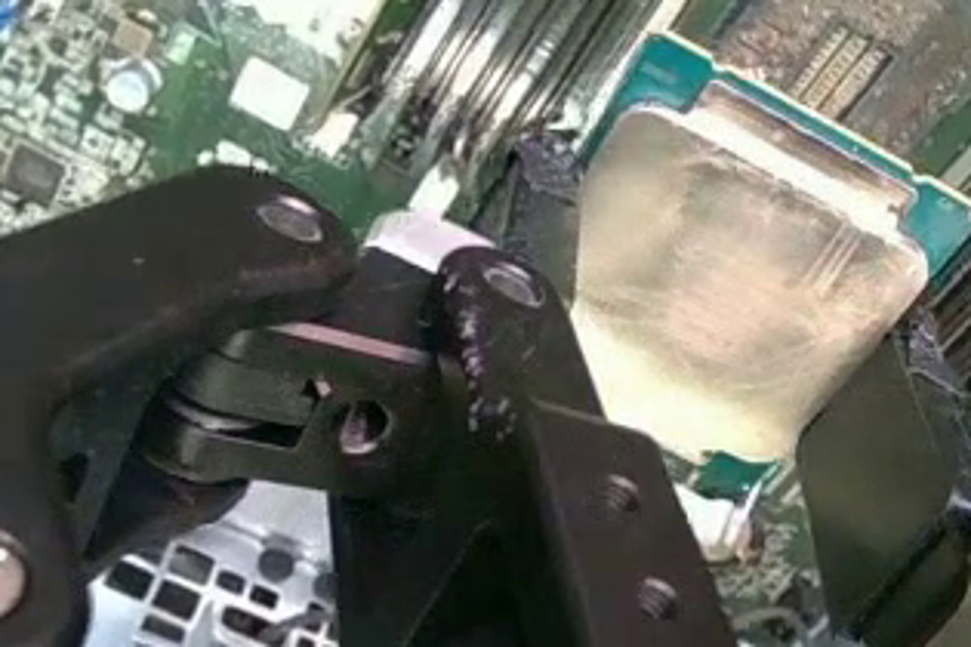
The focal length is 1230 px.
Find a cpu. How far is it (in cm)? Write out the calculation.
Pixel: (732, 269)
Endpoints: (579, 191), (868, 350)
Size in pixels = √((868 - 579)² + (350 - 191)²) = 330 px
Actual size ≈ 4.1 cm
Depth = focal length × actual size / size in pixels = 1230 × 4.1 / 330 = 15.3 cm
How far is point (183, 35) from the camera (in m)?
0.25
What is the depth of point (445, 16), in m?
0.24
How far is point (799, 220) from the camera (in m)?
0.14
